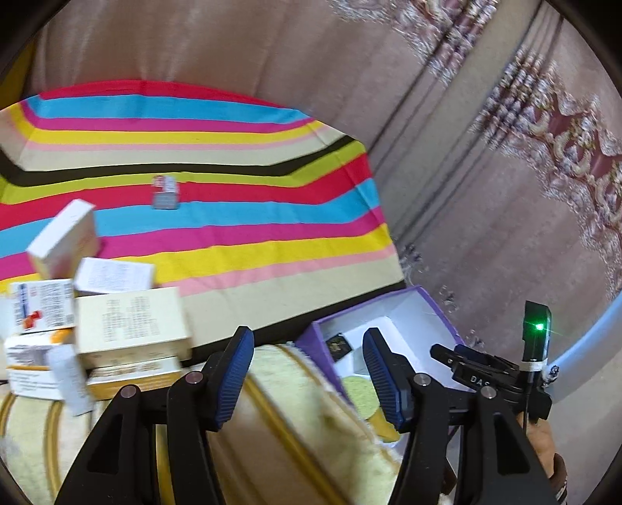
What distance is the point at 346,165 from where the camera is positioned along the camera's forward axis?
51.8 centimetres

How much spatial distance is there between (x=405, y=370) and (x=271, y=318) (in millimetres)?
204

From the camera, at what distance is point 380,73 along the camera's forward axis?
1.580ft

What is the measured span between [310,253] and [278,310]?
0.441ft

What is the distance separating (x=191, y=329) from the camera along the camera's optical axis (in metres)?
0.214

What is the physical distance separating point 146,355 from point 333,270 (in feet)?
0.957

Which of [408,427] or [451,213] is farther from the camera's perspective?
[451,213]

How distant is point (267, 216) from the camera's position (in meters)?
0.402

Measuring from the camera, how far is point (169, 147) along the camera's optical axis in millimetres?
417

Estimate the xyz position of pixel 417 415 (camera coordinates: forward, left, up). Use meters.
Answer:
(0.060, -0.035, -0.046)

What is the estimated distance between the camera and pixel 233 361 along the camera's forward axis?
0.087 meters

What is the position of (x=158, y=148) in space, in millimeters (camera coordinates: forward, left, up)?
(398, 317, 259)

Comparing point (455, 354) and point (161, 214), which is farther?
point (161, 214)

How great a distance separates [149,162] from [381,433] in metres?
0.632

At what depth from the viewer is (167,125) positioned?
1.405ft

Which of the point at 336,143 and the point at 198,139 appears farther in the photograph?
the point at 336,143

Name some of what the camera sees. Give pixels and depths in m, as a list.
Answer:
- striped cover (233, 233): 0.335 m

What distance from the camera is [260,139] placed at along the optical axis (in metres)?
0.564
